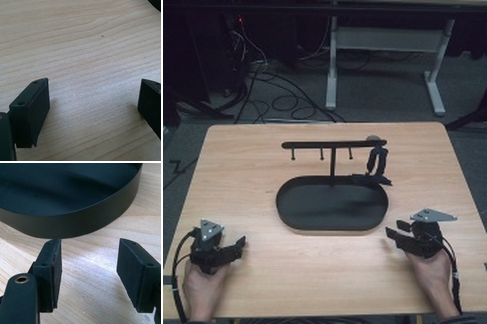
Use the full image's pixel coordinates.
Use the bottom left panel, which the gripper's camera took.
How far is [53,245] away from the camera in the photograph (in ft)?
0.310

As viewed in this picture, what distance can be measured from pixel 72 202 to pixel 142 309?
0.117 meters

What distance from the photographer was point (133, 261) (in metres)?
0.081

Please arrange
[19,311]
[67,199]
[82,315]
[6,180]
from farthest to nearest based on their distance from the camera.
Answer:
1. [6,180]
2. [67,199]
3. [82,315]
4. [19,311]

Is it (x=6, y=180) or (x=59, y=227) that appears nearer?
(x=59, y=227)

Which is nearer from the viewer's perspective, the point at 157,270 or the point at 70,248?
the point at 157,270

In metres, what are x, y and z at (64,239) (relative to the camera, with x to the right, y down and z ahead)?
(-0.014, -0.004, 0.143)

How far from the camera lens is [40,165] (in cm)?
20.9

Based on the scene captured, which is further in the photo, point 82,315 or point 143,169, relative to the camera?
point 143,169

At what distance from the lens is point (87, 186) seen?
17.4cm

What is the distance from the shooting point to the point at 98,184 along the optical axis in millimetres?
173

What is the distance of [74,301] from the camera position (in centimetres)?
11.3

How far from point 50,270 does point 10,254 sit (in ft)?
0.274

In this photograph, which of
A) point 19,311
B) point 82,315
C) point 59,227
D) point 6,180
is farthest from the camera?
point 6,180

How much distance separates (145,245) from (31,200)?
0.121 m

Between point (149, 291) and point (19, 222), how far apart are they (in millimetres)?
108

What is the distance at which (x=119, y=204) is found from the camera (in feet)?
0.438

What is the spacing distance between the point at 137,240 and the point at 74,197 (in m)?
0.076

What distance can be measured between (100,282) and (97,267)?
0.012 m

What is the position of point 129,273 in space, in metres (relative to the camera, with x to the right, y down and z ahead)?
(0.025, 0.016, 0.087)

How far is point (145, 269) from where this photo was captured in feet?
0.236

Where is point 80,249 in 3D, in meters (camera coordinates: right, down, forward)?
(0.000, 0.005, 0.136)

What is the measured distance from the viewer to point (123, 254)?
96mm
